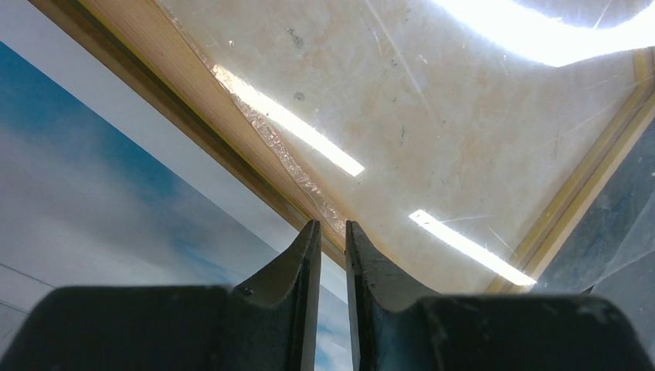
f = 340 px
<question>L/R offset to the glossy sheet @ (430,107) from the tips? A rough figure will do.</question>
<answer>6cm right.</answer>
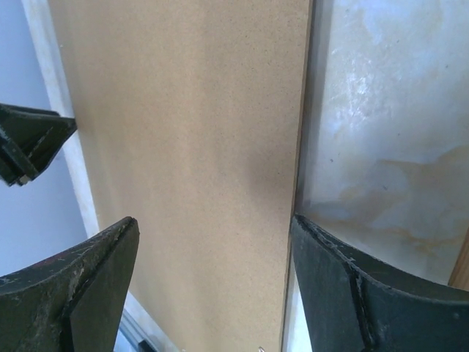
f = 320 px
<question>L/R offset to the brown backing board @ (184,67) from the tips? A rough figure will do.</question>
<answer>2cm left.</answer>
